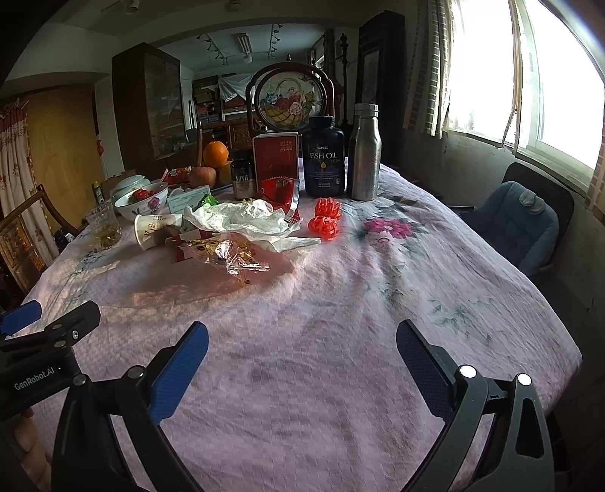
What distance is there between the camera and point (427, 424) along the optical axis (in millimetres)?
128

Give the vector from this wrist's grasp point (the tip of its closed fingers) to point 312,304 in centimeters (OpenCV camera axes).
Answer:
(0.9, 1.5, 12.2)

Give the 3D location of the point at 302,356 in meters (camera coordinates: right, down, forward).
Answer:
(-0.001, 0.089, 0.197)

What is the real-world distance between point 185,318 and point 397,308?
9.28 inches

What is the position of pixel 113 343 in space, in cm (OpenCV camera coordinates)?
(-22.5, 10.2, 19.3)

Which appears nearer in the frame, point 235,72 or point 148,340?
point 148,340

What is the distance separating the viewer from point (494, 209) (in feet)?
2.524

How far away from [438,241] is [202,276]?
36.6cm

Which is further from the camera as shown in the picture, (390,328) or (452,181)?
(452,181)

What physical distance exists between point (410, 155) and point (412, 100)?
552mm

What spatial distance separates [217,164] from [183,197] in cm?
16.7

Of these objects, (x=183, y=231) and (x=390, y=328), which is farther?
(x=183, y=231)

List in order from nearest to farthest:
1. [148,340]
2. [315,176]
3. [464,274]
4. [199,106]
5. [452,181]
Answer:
[148,340], [464,274], [315,176], [452,181], [199,106]

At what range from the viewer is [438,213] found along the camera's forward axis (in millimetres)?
398

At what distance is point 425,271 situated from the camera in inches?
11.13

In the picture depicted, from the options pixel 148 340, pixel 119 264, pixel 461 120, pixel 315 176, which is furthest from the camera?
pixel 461 120

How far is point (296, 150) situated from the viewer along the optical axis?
0.457 metres

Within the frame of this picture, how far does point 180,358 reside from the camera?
78mm

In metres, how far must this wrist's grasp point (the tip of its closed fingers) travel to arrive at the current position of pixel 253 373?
0.096

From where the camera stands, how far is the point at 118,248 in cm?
36.1

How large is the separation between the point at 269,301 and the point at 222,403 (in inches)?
4.92

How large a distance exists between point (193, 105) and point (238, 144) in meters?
4.209

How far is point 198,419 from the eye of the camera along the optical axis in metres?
0.143

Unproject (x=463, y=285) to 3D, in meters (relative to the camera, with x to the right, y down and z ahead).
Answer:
(0.212, 0.037, 0.255)

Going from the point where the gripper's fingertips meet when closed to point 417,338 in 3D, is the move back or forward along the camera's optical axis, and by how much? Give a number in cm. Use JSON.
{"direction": "back", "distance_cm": 4.1}

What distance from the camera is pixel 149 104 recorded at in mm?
1606

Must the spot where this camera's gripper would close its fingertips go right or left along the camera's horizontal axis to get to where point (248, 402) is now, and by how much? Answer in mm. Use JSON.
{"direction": "left", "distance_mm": 46}
